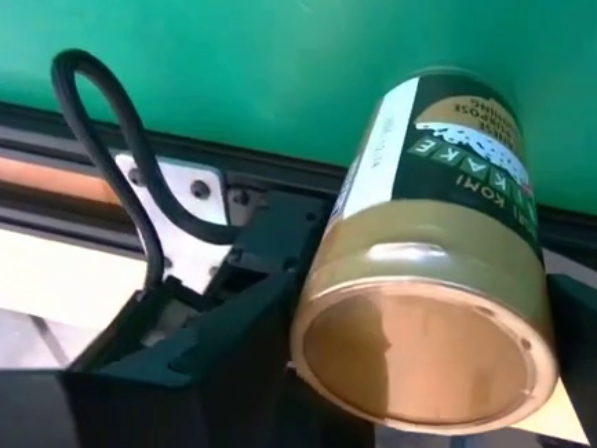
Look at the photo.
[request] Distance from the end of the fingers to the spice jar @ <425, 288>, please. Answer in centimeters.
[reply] 2.8
